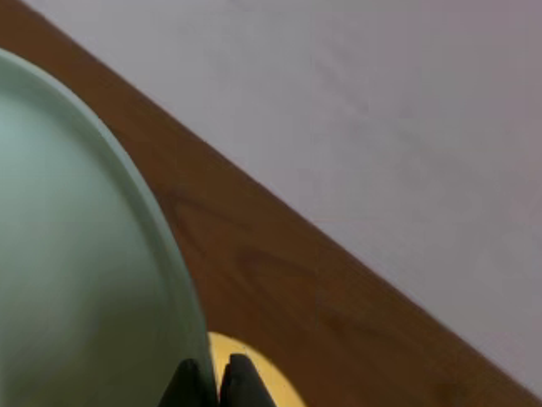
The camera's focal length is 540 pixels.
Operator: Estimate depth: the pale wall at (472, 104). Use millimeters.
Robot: Roughly 478mm from the viewpoint.
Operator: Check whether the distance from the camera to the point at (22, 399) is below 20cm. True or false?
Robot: True
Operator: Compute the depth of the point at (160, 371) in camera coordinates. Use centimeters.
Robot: 10.1cm from the camera.
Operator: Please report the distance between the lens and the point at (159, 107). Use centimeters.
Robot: It's about 55.2cm away.
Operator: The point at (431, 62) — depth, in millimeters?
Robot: It's roughly 467mm from the lens.
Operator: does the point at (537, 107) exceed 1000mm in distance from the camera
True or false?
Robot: False
